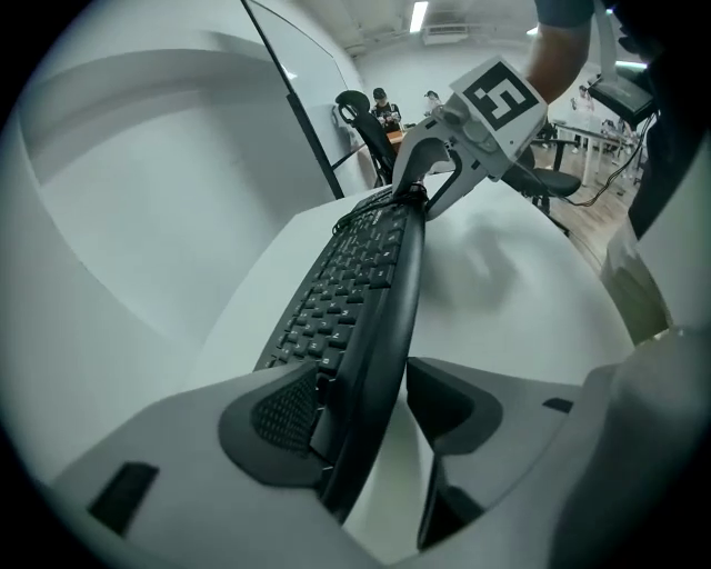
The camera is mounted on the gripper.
> Which of the spot at pixel (213,371) or the spot at pixel (376,342) is the shorter distance from the camera?
the spot at pixel (376,342)
> Please identify which of the spot at pixel (328,180) and the keyboard located at (362,283) is nearest the camera.
the keyboard located at (362,283)
> Which is nearer to us in this shot, the spot at pixel (427,301) or the spot at pixel (298,187)?
the spot at pixel (427,301)
> Depth reading at the spot at pixel (376,267) (centimeters)? Round it.
12 cm
> i need the depth for the spot at pixel (403,413)
(Unit: centimeters) Round it.
11 cm
